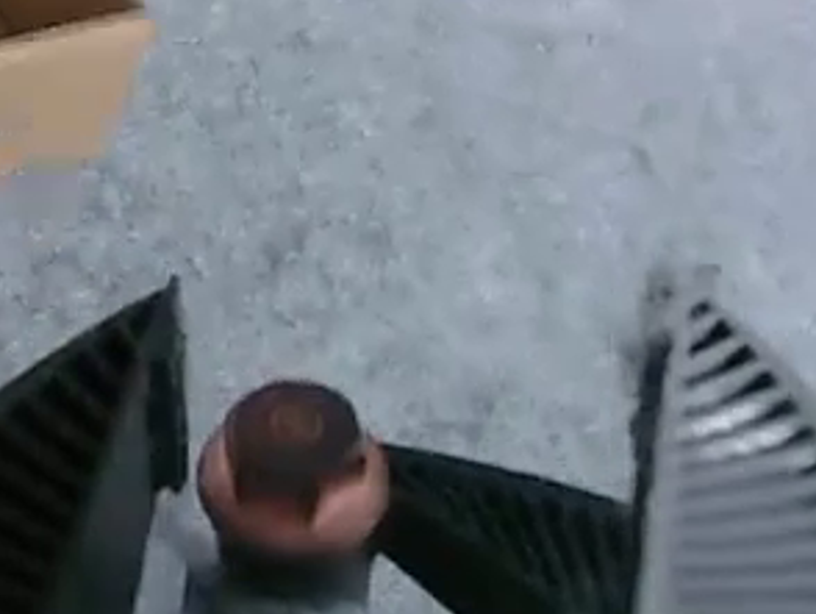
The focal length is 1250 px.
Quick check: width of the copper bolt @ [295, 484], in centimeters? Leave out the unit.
1.9
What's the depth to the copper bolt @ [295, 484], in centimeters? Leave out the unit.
12.4
